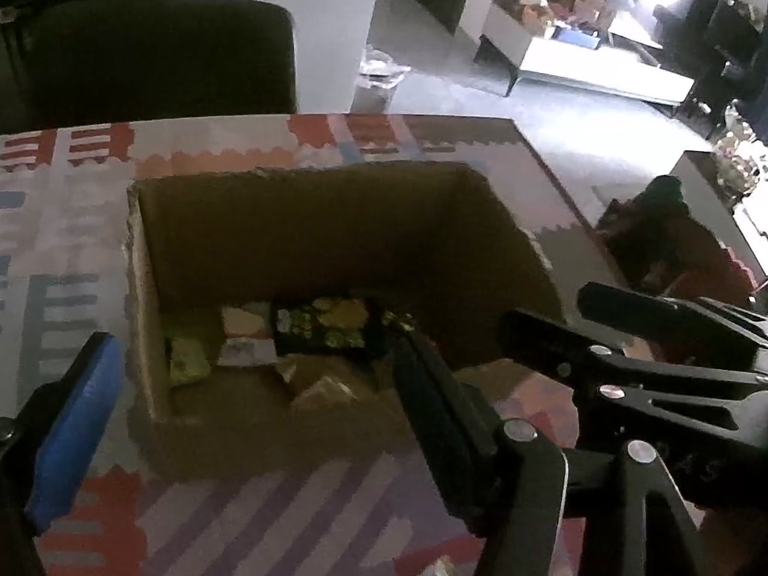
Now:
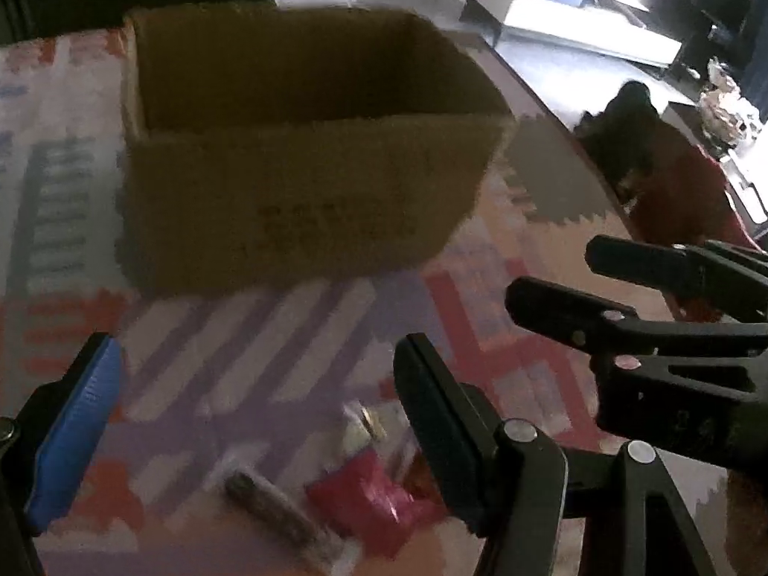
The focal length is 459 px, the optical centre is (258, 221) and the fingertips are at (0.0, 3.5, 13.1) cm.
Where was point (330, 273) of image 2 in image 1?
[354, 453]
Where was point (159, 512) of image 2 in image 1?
out of view
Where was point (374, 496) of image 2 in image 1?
out of view
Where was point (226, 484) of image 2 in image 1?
out of view
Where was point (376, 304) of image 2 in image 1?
[400, 480]
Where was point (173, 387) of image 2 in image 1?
[192, 570]
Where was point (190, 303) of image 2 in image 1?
[208, 487]
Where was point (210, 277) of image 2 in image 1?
[229, 462]
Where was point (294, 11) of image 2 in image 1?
[333, 170]
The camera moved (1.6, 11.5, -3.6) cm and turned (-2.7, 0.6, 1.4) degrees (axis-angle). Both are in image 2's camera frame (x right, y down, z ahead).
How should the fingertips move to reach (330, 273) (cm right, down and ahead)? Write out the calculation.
Same point in image 1: (354, 453)
Lens distortion: too large to triangulate
Depth by eye ≈ 33.8 cm
Right of the camera = (x − centre x) × depth / focal length = (330 − 258) × 33.8 / 459 = 5.3 cm
Down from the camera = (y − centre y) × depth / focal length = (273 − 221) × 33.8 / 459 = 3.8 cm
From the fingertips = (right, down, depth) − fingertips = (5.3, 3.8, 33.8) − (0.0, 3.5, 13.1) = (5.3, 0.3, 20.7) cm
Between the fingers? no
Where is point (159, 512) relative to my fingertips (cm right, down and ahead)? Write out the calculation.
Same point in image 1: out of view, so can't triangulate
Depth by eye ≈ 23.5 cm
Right of the camera ≈ -6.0 cm
Down from the camera ≈ 17.8 cm
From the fingertips = (right, down, depth) − fingertips = (-6.0, 17.8, 23.5) − (0.0, 3.5, 13.1) = (-6.0, 14.3, 10.4) cm
Between the fingers? no
